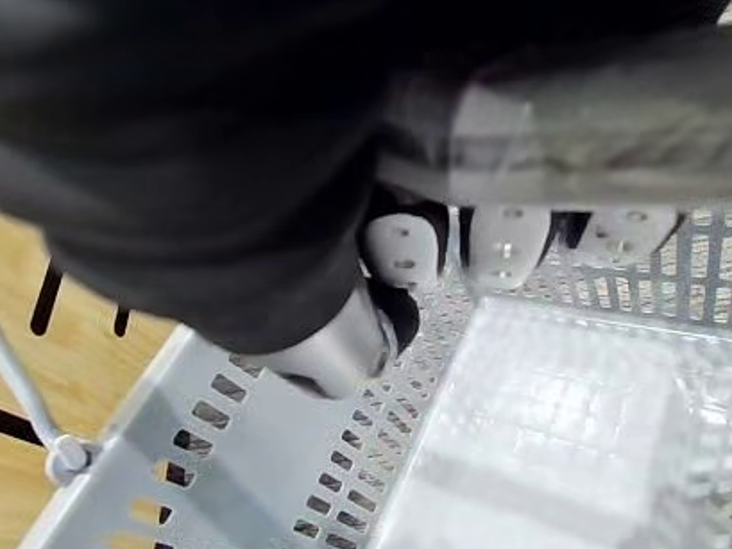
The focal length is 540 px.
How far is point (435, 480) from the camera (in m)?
0.354
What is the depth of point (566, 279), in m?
0.337
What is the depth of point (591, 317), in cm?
35.7
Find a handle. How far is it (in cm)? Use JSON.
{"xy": [700, 120], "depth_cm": 5.0}
